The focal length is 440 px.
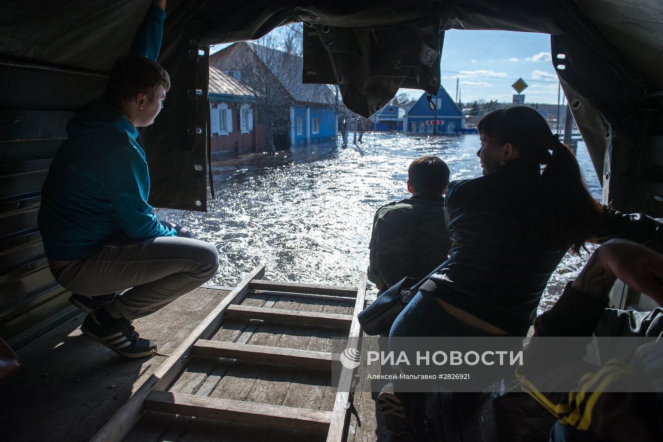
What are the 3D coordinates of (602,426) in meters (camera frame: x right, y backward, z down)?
(0.78, -1.27, 0.59)

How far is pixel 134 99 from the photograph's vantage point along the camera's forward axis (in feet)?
8.86

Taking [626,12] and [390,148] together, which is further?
[390,148]

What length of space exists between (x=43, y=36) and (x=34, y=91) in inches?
21.4

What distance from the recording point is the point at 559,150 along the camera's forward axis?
2148 millimetres

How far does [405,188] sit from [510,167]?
12177mm

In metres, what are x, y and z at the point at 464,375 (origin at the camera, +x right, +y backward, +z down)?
(0.75, -2.48, 0.87)

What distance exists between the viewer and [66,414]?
2.59m

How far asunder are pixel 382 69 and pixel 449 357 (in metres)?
2.38

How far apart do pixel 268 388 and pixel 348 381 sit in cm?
55

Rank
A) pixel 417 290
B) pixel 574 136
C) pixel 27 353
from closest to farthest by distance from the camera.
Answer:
1. pixel 417 290
2. pixel 27 353
3. pixel 574 136

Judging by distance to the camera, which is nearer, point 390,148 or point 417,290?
point 417,290

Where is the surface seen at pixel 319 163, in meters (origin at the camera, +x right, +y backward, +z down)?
(-0.57, -21.66, -2.82)

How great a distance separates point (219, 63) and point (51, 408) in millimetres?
30366

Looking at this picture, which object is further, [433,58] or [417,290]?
[433,58]

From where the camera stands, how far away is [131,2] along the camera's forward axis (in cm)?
296

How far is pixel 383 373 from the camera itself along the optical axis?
2955 millimetres

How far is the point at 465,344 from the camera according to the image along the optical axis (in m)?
2.21

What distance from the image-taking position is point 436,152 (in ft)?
93.1

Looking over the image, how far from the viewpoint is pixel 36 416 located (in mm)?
2551

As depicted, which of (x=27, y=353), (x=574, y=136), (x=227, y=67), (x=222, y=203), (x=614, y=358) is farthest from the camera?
(x=574, y=136)

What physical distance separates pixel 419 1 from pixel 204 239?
6178 millimetres

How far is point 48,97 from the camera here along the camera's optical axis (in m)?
3.29
